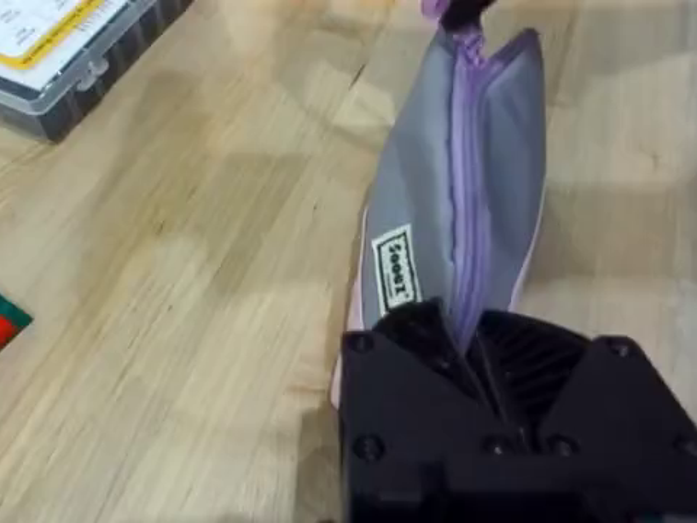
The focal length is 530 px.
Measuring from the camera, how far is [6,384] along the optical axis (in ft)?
0.794

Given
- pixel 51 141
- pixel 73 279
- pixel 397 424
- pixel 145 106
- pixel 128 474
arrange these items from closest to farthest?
1. pixel 397 424
2. pixel 128 474
3. pixel 73 279
4. pixel 51 141
5. pixel 145 106

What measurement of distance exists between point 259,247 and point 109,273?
0.261 ft

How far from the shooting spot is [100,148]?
31.4cm

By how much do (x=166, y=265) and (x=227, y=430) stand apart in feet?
0.312

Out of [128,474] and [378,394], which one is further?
[128,474]

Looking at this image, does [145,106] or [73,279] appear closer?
[73,279]

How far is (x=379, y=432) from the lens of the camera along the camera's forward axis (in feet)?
0.380

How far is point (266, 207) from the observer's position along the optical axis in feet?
1.011

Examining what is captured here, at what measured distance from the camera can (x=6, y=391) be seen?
0.240 m

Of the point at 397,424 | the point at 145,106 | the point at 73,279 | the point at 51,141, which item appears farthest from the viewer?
the point at 145,106

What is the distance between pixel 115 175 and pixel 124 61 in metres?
0.088

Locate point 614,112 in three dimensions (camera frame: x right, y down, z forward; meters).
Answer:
(0.190, -0.106, 0.384)

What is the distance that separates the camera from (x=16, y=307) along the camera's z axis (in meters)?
0.259

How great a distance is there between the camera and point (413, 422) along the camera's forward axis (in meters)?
0.120

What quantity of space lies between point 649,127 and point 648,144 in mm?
18

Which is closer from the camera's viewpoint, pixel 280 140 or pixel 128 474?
pixel 128 474

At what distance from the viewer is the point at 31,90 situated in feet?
0.934

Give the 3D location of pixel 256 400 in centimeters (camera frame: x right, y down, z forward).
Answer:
(-4.5, 6.7, 25.3)

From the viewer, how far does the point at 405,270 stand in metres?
0.212

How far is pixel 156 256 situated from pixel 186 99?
11.7cm

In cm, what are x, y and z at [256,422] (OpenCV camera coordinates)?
(-4.4, 7.6, 24.8)

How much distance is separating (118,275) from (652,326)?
295 mm
